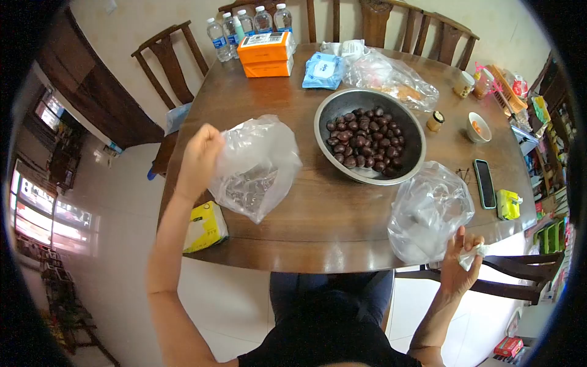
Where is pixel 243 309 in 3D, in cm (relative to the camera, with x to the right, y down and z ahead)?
(-31.7, 77.9, 91.9)

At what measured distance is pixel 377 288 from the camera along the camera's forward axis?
470 mm

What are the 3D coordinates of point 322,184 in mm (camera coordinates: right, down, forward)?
(64, 8, 433)

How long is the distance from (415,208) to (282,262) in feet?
1.02

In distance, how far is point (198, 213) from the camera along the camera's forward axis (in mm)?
376

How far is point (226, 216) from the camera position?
1.373 ft

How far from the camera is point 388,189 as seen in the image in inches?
16.60

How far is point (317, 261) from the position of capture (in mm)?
371

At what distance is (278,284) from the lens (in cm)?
52.8

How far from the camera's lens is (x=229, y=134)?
10.42 inches

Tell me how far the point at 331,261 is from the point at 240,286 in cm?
79.1

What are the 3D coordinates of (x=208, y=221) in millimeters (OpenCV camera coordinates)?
(-184, 86, 364)

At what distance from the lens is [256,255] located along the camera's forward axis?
15.32 inches

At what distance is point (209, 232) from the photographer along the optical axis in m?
0.36
